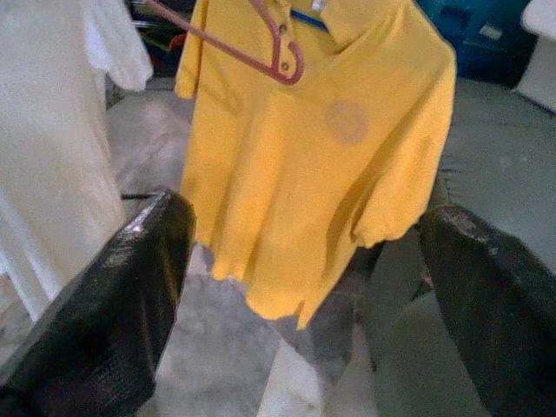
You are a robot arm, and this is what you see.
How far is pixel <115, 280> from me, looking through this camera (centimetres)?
6.3 cm

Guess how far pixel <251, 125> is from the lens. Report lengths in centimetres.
52.7 cm

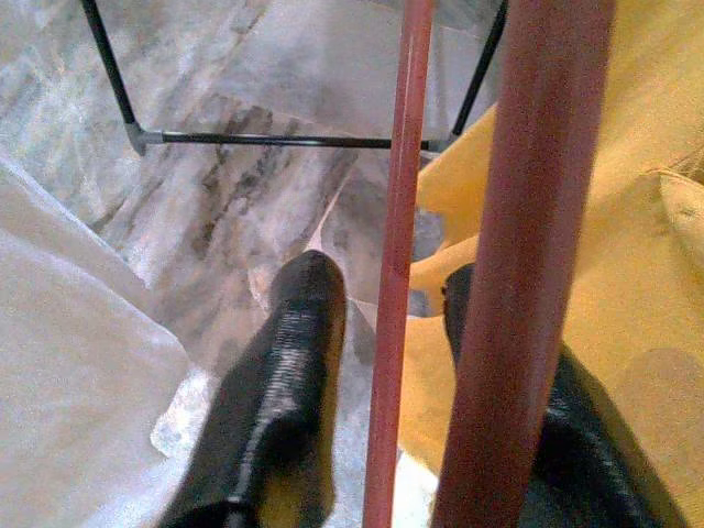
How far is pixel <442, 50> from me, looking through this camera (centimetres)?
89.9 cm

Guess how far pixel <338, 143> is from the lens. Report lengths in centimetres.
80.6 cm

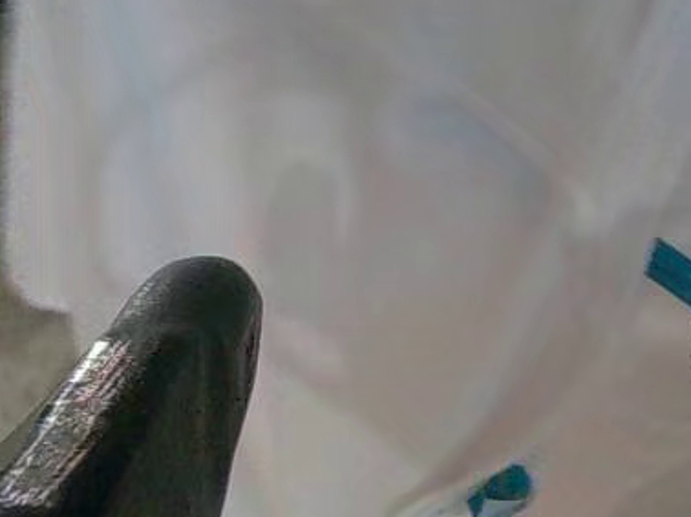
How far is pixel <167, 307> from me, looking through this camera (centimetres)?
8.0 cm

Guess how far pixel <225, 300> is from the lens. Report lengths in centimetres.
8.7 cm

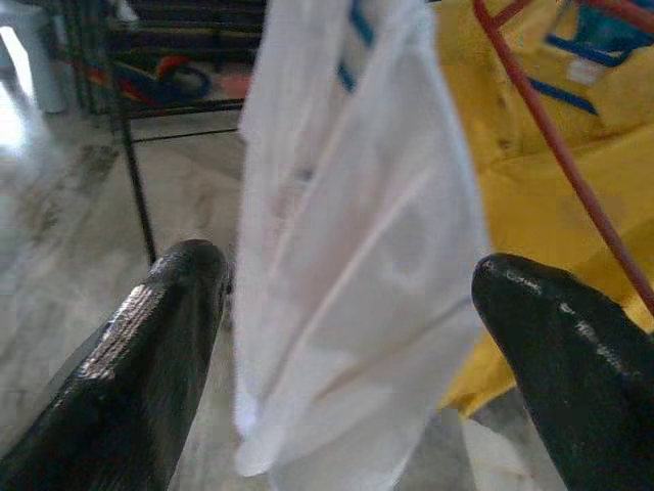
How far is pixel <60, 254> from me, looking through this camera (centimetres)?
93.6 cm

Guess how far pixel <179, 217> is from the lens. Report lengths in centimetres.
106.5 cm

